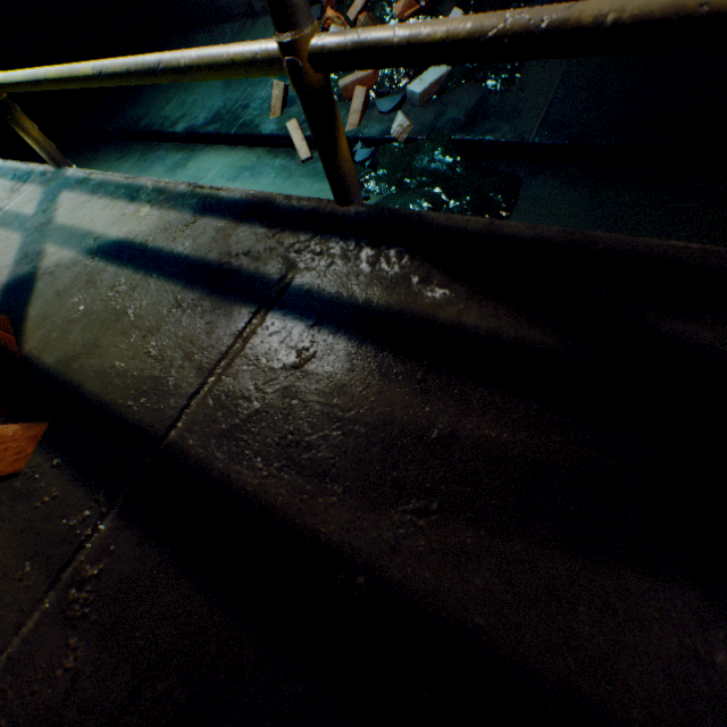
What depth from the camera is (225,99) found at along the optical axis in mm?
3547

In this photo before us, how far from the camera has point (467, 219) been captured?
2.16 feet

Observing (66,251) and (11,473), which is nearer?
(11,473)

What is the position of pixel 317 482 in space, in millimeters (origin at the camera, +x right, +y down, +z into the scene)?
(-60, 155, 476)

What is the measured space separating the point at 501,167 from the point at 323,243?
204 centimetres

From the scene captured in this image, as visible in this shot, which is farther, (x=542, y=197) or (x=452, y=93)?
(x=452, y=93)

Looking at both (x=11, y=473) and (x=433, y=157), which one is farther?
(x=433, y=157)

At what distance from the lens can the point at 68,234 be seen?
1021 mm

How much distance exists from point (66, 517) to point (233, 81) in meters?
4.42

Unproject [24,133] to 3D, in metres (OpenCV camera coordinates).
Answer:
(-1.13, -0.76, 1.21)

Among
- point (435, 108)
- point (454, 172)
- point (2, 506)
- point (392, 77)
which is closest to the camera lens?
point (2, 506)

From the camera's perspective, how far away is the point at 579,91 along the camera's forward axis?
2.19m

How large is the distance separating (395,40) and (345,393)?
18.9 inches

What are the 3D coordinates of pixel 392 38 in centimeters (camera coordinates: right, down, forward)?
(4, -43, 48)

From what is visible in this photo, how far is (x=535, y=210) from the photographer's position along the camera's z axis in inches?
78.5

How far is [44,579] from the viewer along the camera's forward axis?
50 centimetres

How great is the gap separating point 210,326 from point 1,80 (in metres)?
1.07

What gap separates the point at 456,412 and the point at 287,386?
257mm

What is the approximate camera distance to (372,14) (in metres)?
2.87

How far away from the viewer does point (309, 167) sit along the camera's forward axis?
2.82 meters

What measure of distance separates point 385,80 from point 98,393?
10.0 ft

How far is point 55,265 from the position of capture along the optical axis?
950mm

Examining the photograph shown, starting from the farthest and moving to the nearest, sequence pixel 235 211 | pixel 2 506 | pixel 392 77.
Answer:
pixel 392 77 → pixel 235 211 → pixel 2 506
